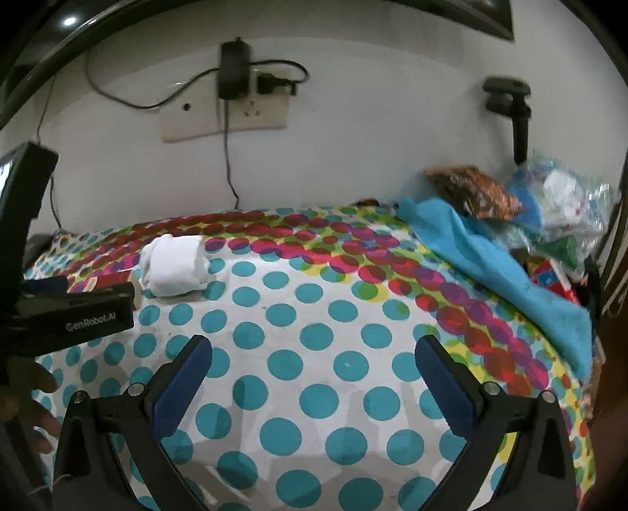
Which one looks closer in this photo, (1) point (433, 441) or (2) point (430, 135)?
(1) point (433, 441)

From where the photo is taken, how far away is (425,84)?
241 mm

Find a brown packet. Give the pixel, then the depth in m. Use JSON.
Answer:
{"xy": [475, 190], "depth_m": 0.256}

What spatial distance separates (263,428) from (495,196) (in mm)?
365

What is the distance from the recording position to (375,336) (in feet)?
0.573

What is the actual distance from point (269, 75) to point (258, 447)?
0.345m

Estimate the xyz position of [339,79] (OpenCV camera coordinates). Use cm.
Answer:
(3.3, -23.6, 23.6)

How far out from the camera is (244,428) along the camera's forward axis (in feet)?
0.388

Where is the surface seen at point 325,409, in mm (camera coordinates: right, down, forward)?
(7, 88, 131)

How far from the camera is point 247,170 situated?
0.990 ft

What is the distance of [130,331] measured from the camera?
0.164 metres

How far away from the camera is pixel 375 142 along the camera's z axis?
0.975ft

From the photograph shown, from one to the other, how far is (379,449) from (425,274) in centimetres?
17.6

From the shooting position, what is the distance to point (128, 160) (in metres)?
0.252

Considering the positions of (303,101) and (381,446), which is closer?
(381,446)

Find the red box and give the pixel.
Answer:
[110,281]

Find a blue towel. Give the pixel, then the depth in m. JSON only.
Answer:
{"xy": [499, 263], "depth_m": 0.195}

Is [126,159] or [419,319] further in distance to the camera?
[126,159]

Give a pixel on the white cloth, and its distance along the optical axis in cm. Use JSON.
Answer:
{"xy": [177, 269], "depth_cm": 17.9}

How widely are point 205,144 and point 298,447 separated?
33.7 cm

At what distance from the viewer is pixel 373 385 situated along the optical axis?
0.143 meters
